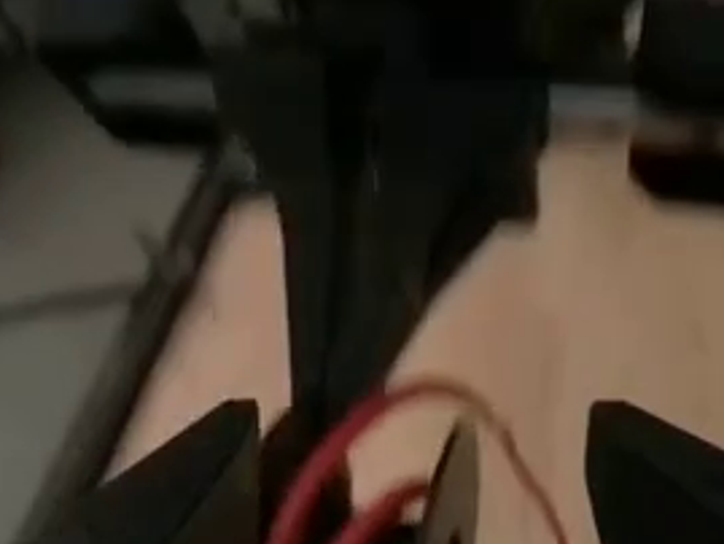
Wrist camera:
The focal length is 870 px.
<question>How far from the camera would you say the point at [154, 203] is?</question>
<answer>257.0cm or so.</answer>
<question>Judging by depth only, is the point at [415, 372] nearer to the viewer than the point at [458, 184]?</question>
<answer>no</answer>
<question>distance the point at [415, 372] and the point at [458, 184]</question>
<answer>Approximately 43.3cm.</answer>
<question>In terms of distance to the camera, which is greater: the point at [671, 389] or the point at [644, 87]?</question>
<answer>The point at [671, 389], by depth.</answer>
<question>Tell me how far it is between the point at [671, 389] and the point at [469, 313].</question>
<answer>~15.9cm</answer>
